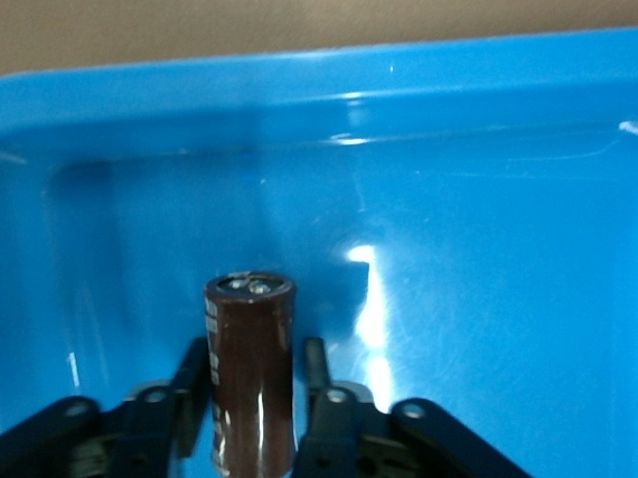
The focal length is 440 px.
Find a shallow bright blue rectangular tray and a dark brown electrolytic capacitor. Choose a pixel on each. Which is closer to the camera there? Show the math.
Shallow bright blue rectangular tray: pixel (440, 189), depth ≈ 15.1 cm
Dark brown electrolytic capacitor: pixel (249, 305), depth ≈ 11.7 cm
Depths: 11.7 < 15.1
Answer: dark brown electrolytic capacitor
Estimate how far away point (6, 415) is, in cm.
12.9
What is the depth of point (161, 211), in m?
0.147
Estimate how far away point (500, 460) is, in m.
0.092
